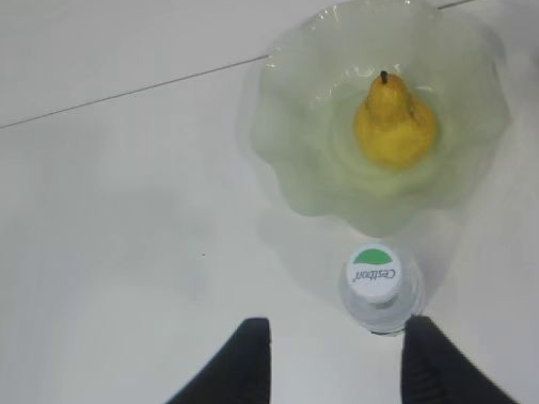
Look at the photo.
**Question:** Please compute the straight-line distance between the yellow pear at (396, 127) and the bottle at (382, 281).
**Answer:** about 18.1 cm

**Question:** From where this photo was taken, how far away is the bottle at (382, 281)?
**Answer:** about 28.9 cm

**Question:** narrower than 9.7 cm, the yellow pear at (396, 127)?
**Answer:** yes

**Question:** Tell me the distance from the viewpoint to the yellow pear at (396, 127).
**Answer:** about 43.0 cm

